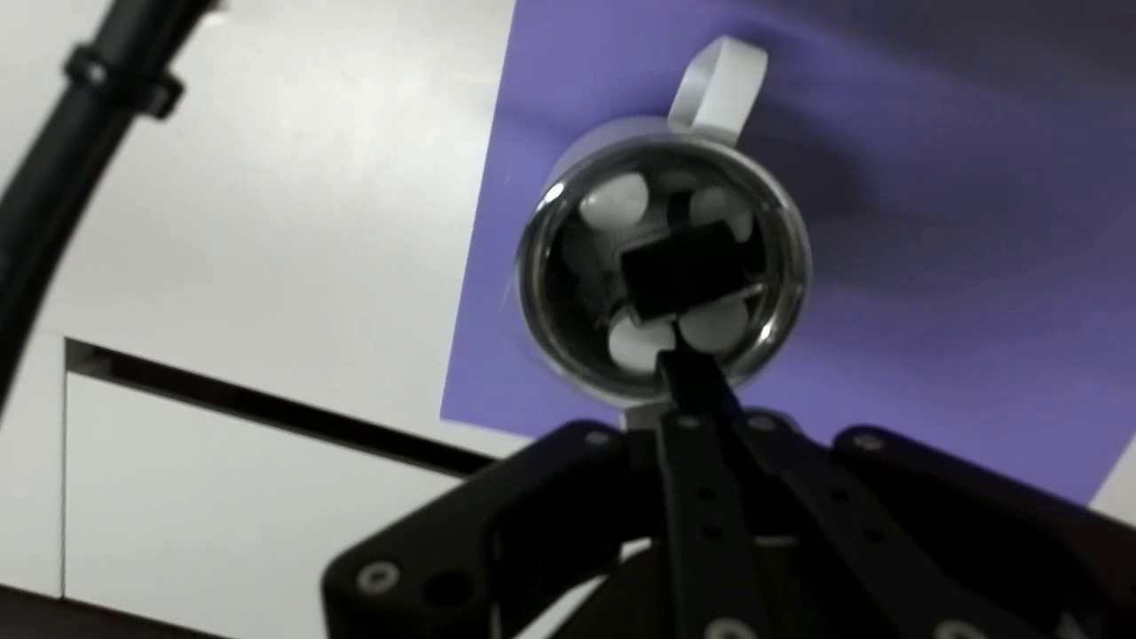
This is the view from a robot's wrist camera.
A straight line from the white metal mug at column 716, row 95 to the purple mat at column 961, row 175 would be 5.7 inches long.
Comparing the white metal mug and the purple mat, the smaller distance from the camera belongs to the white metal mug.
